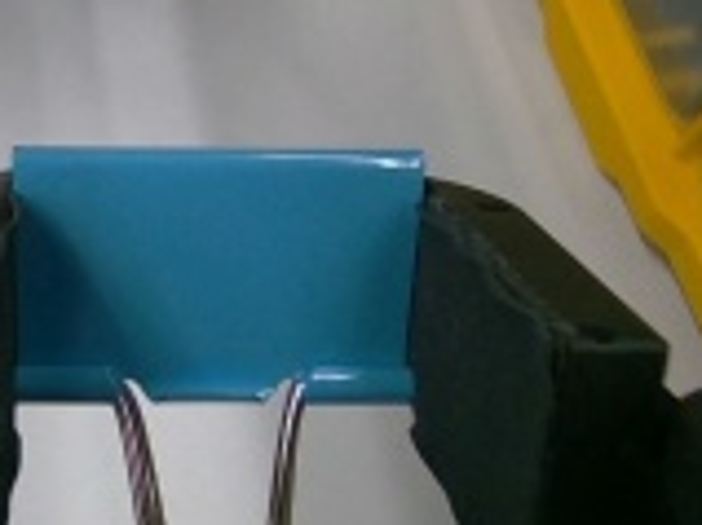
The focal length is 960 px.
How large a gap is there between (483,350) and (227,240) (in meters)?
0.024

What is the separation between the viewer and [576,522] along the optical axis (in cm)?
7.2

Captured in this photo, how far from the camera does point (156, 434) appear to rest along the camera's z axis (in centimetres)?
26.8

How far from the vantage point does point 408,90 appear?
32.3 centimetres

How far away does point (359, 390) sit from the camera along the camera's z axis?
94 millimetres

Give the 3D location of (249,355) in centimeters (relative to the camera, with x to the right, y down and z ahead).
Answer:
(-1.0, 0.9, 9.1)

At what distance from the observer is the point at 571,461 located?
0.071 meters

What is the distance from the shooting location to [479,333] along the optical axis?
0.081 m

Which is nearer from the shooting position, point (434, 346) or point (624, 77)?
point (434, 346)

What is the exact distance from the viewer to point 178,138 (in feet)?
1.008

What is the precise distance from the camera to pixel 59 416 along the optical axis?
0.873ft

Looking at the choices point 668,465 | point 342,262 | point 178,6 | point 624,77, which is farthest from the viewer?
point 178,6

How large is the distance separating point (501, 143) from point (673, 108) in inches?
1.92

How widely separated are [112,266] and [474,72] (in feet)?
0.847

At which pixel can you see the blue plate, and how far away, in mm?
[209,266], 88 mm

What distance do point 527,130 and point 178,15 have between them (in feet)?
0.398

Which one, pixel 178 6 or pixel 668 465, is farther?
pixel 178 6

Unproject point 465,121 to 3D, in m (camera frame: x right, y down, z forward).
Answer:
(0.035, -0.046, 0.321)
